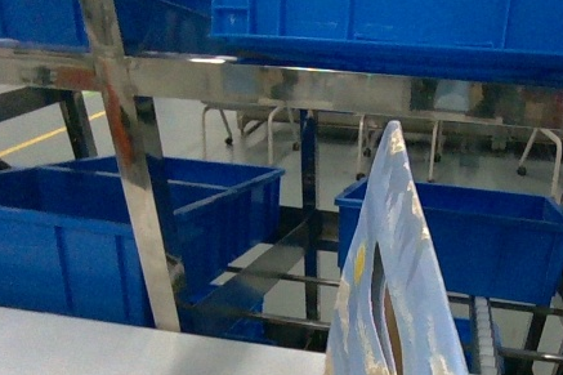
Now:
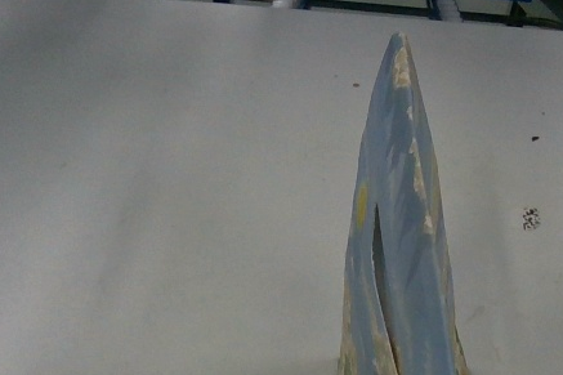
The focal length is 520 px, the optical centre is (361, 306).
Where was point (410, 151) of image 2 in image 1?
moved
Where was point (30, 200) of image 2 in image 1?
out of view
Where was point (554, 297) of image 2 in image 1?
out of view
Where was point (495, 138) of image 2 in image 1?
out of view
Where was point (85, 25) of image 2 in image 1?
[234, 368]
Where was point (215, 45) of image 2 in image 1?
out of view
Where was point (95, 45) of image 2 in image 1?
out of view
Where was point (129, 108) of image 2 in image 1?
out of view
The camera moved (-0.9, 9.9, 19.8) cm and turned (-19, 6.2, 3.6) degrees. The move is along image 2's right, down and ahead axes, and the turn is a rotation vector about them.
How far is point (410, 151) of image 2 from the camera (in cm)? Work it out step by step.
Same point in image 1: it moved, so can't triangulate
Estimated depth ~ 9.8 cm
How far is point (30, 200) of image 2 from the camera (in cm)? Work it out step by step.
Same point in image 1: out of view, so can't triangulate
Estimated depth ~ 28.0 cm
